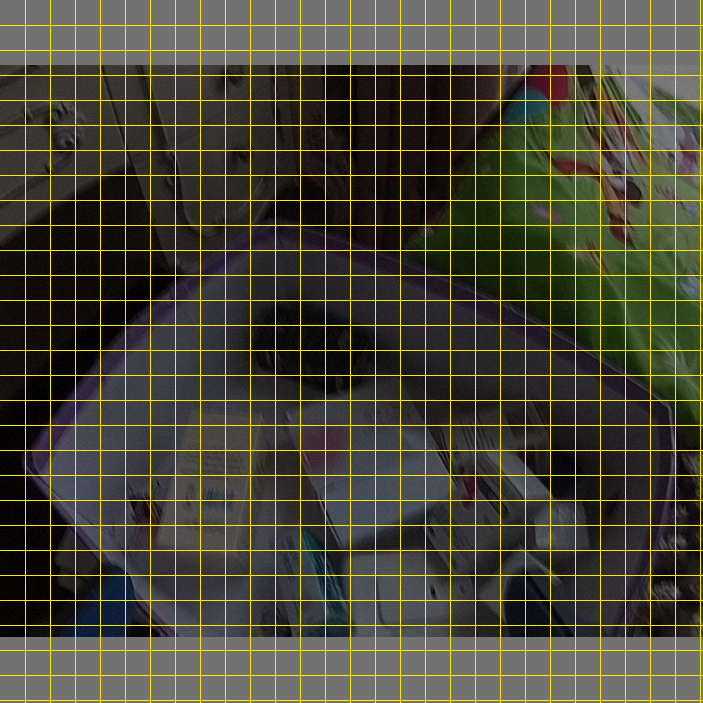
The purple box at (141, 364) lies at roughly 28 centimeters from the camera.
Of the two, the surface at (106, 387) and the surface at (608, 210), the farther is the surface at (608, 210).
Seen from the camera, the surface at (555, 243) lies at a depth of 29 centimeters.
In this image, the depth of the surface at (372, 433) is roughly 31 centimeters.
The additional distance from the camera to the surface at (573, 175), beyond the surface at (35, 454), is 16 centimeters.
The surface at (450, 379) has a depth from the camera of 35 centimeters.
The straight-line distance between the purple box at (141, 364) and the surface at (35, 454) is 9 centimeters.
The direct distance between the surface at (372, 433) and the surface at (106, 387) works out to 17 centimeters.
